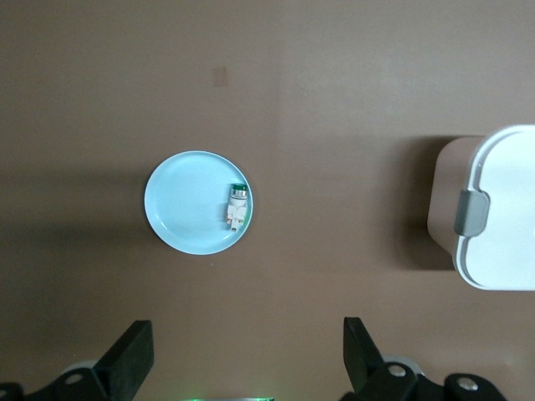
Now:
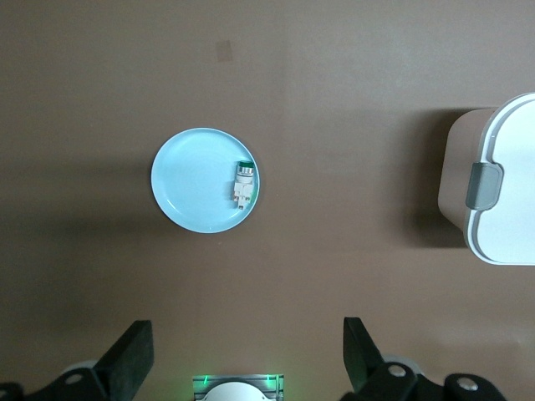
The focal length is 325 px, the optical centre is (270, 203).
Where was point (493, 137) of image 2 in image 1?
[480, 166]
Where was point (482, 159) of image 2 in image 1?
[469, 187]
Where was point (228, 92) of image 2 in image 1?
[223, 116]
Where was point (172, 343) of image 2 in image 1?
[161, 366]
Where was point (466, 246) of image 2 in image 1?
[454, 270]
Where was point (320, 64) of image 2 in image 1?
[313, 91]
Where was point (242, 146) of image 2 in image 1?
[236, 169]
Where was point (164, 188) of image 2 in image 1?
[157, 209]
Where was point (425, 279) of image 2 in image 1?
[415, 301]
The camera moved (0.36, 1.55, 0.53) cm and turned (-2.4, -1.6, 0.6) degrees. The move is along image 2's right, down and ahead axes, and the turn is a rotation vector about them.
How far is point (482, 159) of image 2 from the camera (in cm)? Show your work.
Match in image 1: (469, 187)
Lens distortion: small
Corrected for the turn = (469, 187) rotated by (2.4, 1.6, -0.6) degrees = (482, 171)
Shift in y = 171 - 159 = 12 px
Pixels from centre = 171 - 203 = -32 px
Depth = (focal length * move down - pixels from centre * move ahead) / shift = (325 * 1.55 - (-32) * 0.53) / 12 = (503.75 - (-16.96)) / 12 = 520.71 / 12 = 43.4 cm
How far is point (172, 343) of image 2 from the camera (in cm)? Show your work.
Match in image 1: (161, 366)
Lens distortion: small
Corrected for the turn = (161, 366) rotated by (2.4, 1.6, -0.6) degrees = (175, 349)
Shift in y = 349 - 343 = 6 px, too small to triangulate
Depth by eye ≈ 67.1 cm
